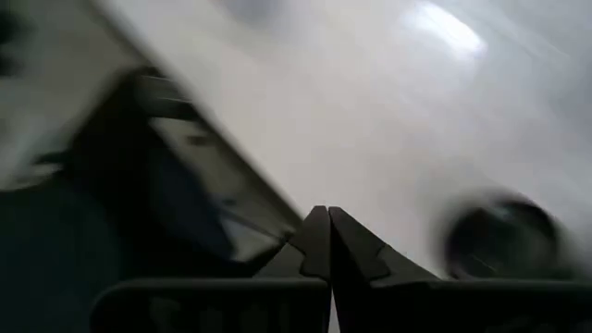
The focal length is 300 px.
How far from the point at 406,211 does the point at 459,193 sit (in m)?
0.059

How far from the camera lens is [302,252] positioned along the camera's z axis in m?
0.070

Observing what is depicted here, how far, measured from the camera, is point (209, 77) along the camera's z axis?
1.301 feet

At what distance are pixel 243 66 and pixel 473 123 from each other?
274mm

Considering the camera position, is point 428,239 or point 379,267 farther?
point 428,239

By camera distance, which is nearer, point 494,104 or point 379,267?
point 379,267

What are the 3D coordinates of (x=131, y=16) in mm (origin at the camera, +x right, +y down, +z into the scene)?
(-249, -222, 435)

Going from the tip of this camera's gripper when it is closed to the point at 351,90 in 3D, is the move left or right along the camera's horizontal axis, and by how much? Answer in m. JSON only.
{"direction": "right", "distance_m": 0.046}

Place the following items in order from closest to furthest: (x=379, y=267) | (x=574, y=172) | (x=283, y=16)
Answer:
(x=379, y=267), (x=574, y=172), (x=283, y=16)

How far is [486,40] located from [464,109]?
7.2 centimetres

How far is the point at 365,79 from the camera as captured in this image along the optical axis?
1.146ft

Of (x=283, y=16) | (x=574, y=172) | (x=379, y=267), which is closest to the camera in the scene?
(x=379, y=267)

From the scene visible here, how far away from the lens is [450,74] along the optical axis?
320 millimetres

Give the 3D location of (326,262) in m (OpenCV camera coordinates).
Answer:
(0.005, 0.021, 0.067)

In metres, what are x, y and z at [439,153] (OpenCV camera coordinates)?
(0.152, -0.016, 0.331)

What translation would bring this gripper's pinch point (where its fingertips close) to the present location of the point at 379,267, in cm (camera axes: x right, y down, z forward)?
(0.6, 0.3, -4.6)

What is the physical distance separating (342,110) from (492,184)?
178mm

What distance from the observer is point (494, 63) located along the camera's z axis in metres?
0.304

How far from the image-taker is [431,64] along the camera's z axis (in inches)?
12.86

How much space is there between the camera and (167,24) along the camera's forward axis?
0.412m

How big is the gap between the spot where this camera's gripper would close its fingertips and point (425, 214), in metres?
0.264

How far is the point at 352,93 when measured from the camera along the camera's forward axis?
35.0cm

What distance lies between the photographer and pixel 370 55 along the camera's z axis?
0.347 meters

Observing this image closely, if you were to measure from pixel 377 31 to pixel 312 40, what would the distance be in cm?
7.5

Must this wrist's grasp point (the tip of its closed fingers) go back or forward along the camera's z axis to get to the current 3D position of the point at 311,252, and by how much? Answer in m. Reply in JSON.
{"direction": "back", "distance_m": 0.039}

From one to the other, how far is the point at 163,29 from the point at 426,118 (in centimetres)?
37.0
